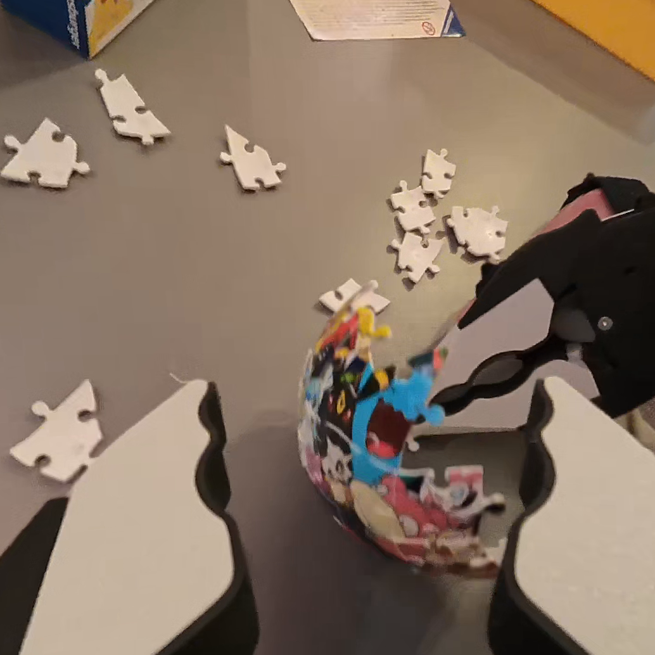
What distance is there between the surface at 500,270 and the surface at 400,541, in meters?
0.127 meters

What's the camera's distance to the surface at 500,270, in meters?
0.224 meters

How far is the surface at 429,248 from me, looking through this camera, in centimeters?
33.3 centimeters

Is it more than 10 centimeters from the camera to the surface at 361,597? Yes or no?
yes

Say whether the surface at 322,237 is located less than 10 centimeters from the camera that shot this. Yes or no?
no

